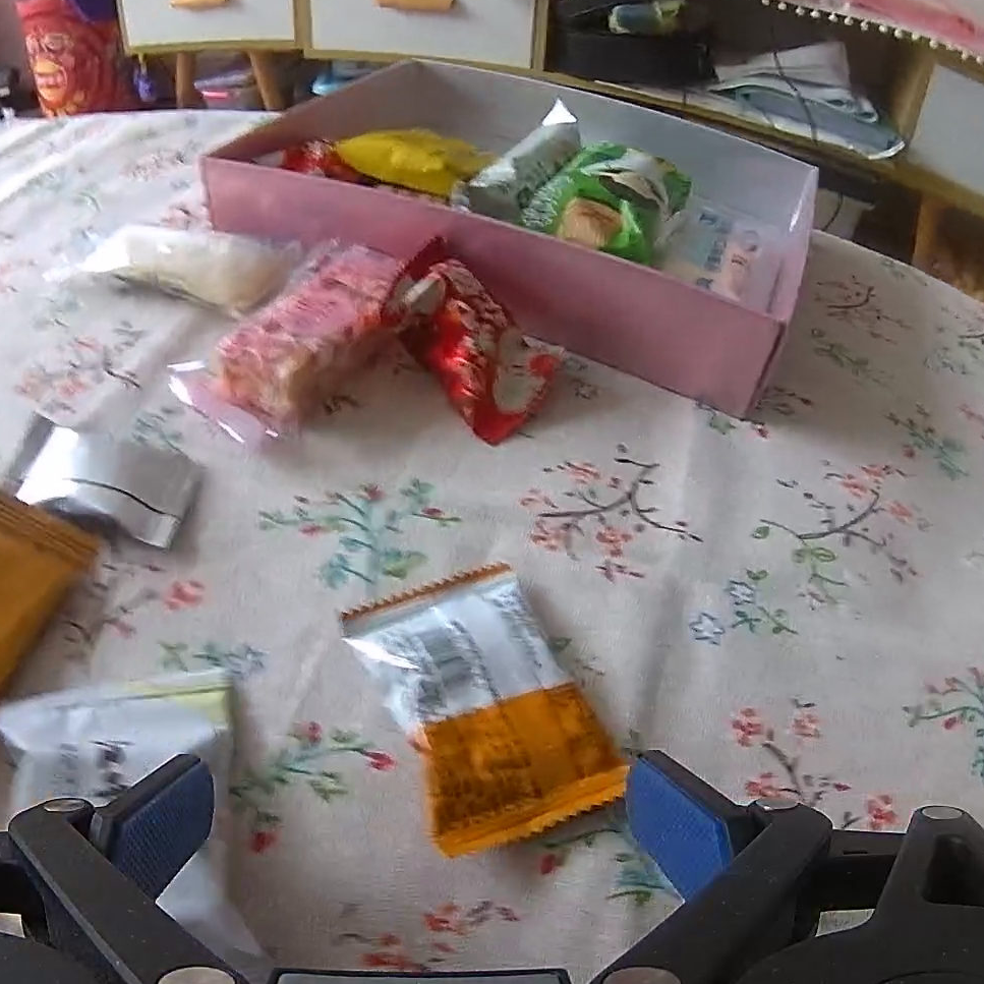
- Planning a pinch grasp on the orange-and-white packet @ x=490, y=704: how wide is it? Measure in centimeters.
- Approximately 4.2 cm.
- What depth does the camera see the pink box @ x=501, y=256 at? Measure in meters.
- Approximately 0.259 m.
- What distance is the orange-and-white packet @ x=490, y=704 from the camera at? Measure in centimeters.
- Approximately 17.6 cm.
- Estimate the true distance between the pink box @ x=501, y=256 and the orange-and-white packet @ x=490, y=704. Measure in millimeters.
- Approximately 169 mm.
